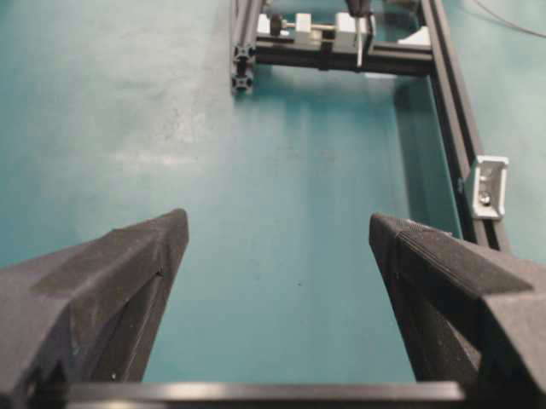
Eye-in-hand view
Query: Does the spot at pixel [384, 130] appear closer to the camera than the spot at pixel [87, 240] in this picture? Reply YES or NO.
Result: NO
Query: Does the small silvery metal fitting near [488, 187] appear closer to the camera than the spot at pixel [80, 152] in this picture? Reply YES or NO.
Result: YES
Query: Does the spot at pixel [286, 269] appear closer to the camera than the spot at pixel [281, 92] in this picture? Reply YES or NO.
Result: YES
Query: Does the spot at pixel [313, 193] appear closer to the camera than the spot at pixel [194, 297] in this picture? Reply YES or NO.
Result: NO
